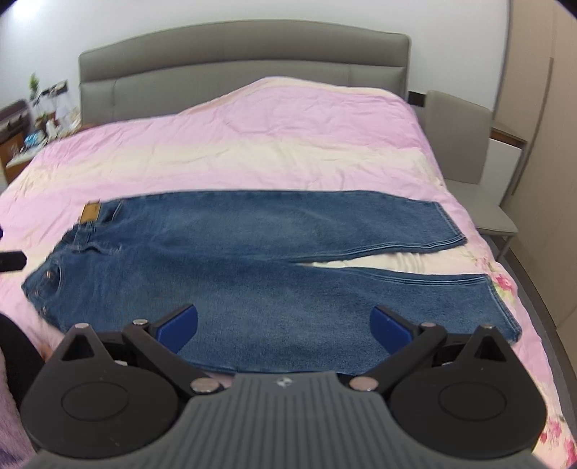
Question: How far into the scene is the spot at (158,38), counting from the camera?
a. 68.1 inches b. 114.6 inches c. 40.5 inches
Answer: c

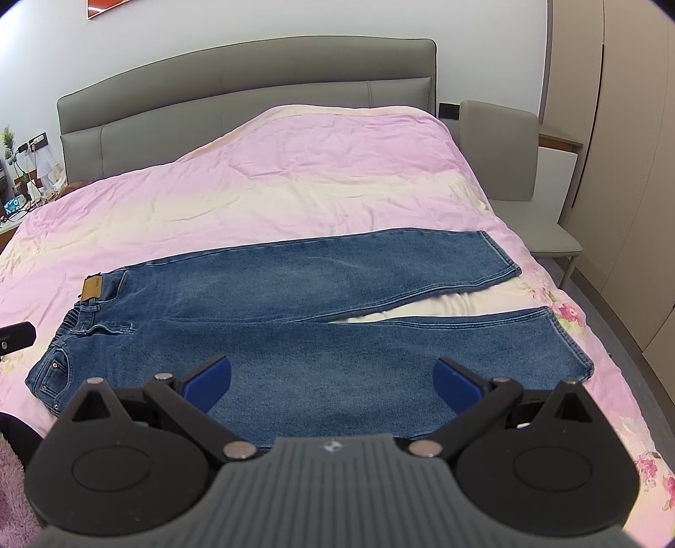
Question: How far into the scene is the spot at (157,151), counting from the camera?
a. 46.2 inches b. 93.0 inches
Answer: a

